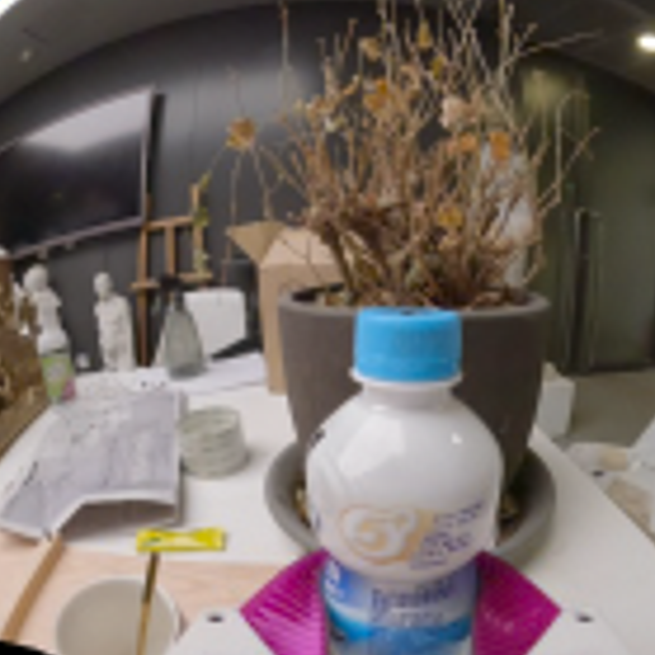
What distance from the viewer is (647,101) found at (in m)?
2.362

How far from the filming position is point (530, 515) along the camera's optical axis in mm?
282

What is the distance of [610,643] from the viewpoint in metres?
0.056

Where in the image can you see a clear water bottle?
(402,506)

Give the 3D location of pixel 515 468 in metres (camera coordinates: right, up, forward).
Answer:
(0.153, -0.114, 0.298)

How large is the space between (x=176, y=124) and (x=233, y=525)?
96.66 inches

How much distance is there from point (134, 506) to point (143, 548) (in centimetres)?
8.1

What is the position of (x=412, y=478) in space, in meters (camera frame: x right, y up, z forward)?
(0.019, -0.034, 0.088)

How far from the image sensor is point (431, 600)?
0.094 meters

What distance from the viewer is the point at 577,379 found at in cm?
272.3

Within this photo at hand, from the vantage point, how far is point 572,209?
100.14 inches

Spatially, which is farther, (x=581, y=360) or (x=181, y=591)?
(x=581, y=360)

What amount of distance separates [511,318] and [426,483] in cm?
18.9

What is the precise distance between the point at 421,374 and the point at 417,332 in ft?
0.033

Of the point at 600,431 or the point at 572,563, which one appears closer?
the point at 572,563

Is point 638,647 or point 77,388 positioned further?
point 77,388

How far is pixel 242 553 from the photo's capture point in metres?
0.311

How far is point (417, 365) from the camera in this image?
0.094 metres

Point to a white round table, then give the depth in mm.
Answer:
(629, 577), 217 mm

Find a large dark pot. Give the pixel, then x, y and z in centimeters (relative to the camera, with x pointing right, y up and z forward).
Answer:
[501,374], at (11.4, -2.9, 25.3)

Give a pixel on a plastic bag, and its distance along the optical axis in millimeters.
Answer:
(87, 459), 464 millimeters
